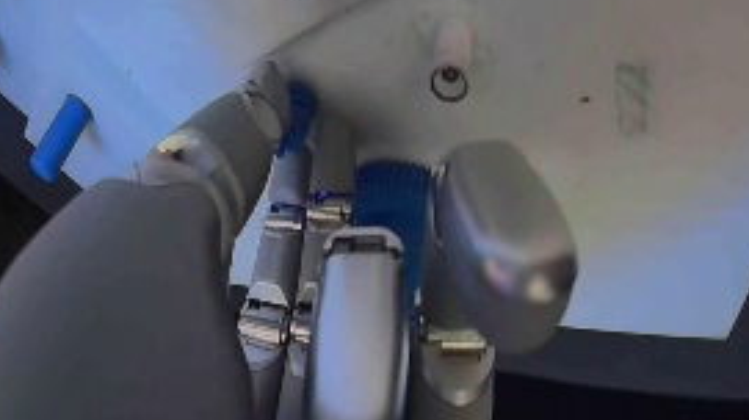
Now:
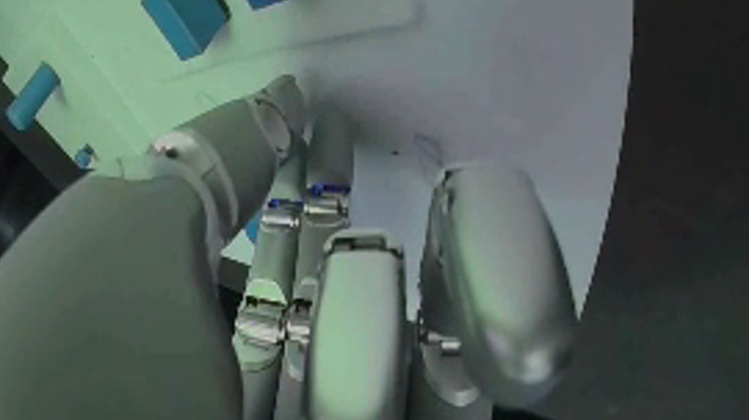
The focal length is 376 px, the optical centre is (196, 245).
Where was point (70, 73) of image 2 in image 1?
[103, 101]
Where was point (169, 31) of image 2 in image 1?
out of view
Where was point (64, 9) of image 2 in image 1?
[91, 16]
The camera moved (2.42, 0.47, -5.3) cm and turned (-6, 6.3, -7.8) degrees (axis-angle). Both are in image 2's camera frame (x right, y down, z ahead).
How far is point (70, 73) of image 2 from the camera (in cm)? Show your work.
In image 1: (103, 101)
Lens distortion: too large to triangulate
Estimated depth ≈ 21.9 cm
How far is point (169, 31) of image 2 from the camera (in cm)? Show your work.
In image 1: out of view, so can't triangulate
Estimated depth ≈ 10.9 cm
